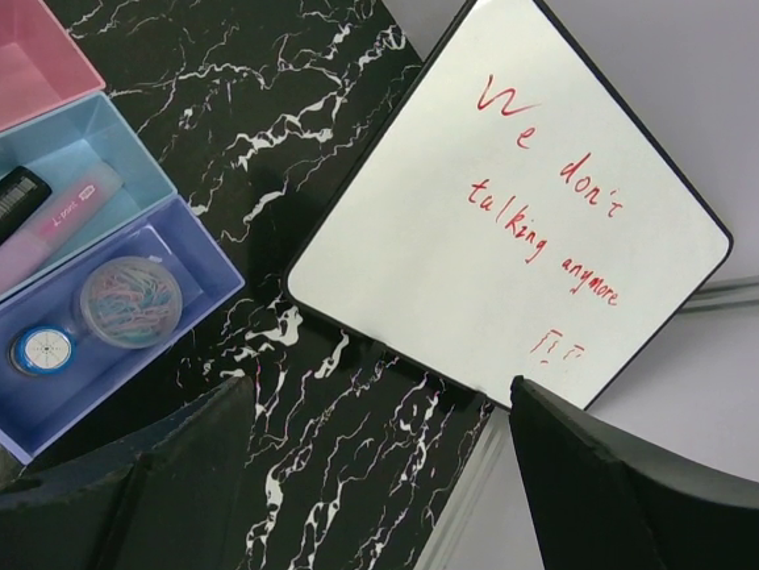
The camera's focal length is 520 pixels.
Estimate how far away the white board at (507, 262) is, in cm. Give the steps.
Physical size ≈ 29.3 cm
Endpoints: (435, 370), (618, 98)
Size in pixels = √((618 - 435)² + (370 - 98)²) = 328 px
Depth = focal length × physical size / size in pixels = 520 × 29.3 / 328 = 46.5 cm
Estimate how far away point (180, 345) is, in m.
0.399
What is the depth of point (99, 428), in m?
0.359
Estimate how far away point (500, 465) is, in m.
0.658
